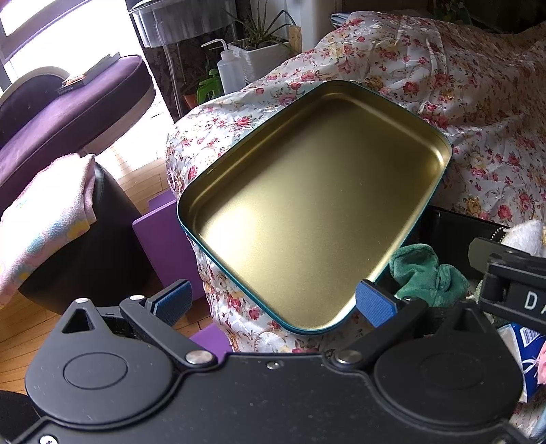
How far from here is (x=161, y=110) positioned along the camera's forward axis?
43.52 inches

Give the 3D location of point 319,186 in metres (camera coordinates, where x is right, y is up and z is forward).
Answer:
(0.049, 0.040, 0.279)

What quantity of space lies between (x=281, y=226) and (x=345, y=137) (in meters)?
0.15

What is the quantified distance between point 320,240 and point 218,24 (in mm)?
710

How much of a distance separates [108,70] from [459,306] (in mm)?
1013

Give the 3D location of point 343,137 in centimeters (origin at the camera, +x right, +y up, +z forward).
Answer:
(8.8, 11.1, 31.1)

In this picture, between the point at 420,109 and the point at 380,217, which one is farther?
the point at 420,109

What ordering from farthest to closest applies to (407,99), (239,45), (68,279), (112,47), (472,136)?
(112,47) → (239,45) → (68,279) → (407,99) → (472,136)

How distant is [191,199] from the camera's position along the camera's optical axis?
0.894 ft

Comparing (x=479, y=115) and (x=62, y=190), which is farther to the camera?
(x=62, y=190)

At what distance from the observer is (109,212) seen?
445mm

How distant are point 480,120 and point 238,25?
0.77m

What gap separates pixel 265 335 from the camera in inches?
8.66

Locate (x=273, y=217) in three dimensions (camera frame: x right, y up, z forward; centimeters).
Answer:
(-0.2, 0.5, 26.7)

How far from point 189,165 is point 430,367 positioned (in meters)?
0.36

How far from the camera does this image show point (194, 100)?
83.0 cm

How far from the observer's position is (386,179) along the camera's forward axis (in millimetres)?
275

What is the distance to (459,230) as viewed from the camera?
197 millimetres

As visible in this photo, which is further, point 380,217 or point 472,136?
point 472,136

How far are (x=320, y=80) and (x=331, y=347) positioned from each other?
38.1cm

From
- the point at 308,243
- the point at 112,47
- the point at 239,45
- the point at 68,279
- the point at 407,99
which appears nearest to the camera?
the point at 308,243

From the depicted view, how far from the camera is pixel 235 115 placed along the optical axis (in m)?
0.37

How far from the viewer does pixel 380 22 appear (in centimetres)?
30.5
